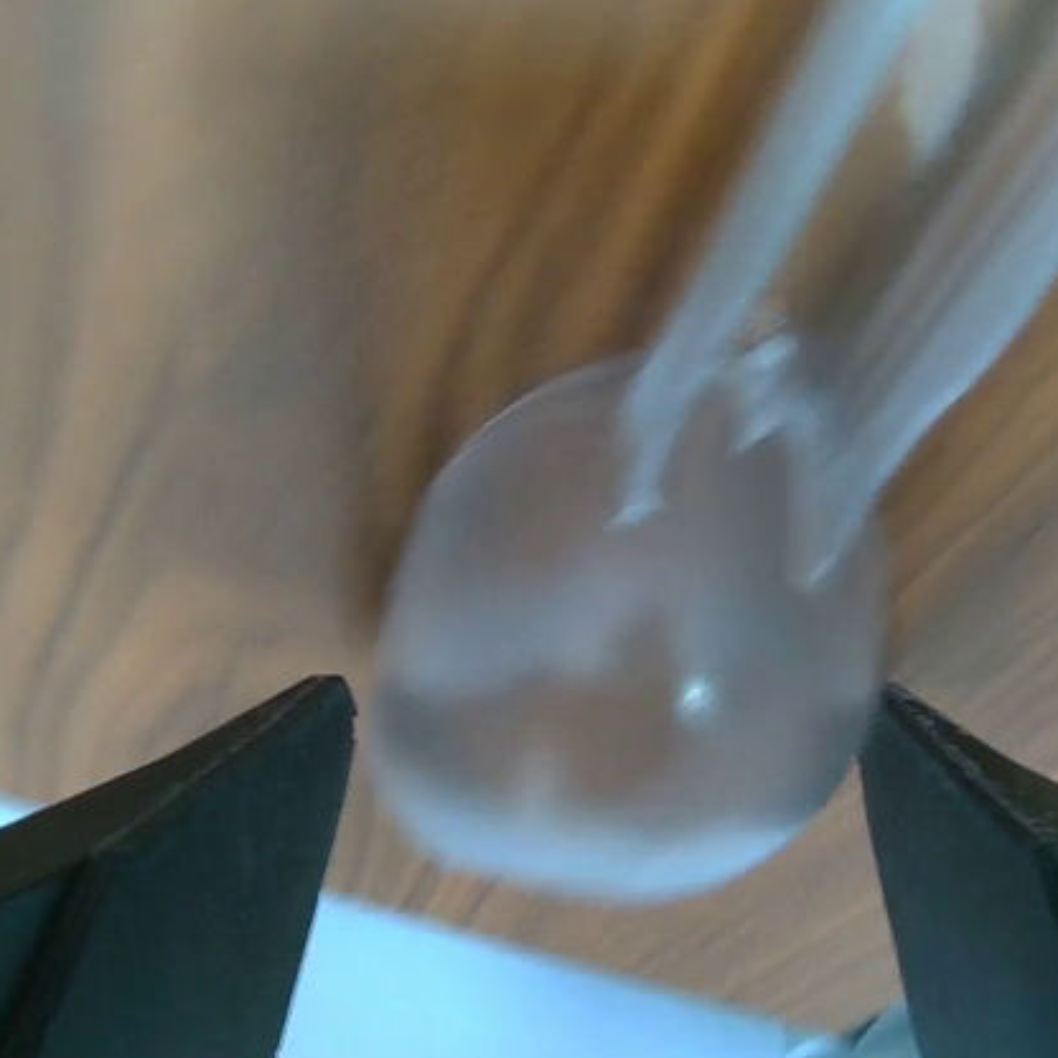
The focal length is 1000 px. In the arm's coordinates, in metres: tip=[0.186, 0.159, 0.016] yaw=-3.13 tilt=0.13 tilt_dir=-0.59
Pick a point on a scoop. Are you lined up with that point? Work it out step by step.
Scoop: at (629, 652)
Spot straight below the gripper: (605, 698)
Error right in the image ≈ 0.004 m
Error up in the image ≈ 0.023 m
Image right, in the arm's axes = (cos(yaw), sin(yaw)) = (cos(-3.13), sin(-3.13)) = (-1.000, -0.012)
Image up, in the arm's axes = (-sin(yaw), cos(yaw)) = (0.012, -1.000)
Move = error right × image right + error up × image up = 0.004 × (-1.000, -0.012) + 0.023 × (0.012, -1.000) = (-0.004, -0.023) m
Goal = tip + move = (0.186, 0.159) + (-0.004, -0.023) = (0.182, 0.136) m
Length of the move = √((-0.004)² + (-0.023)²) = 0.023 m
Lined up (within 0.02 m)? 0.023 ≥ 0.02, so no
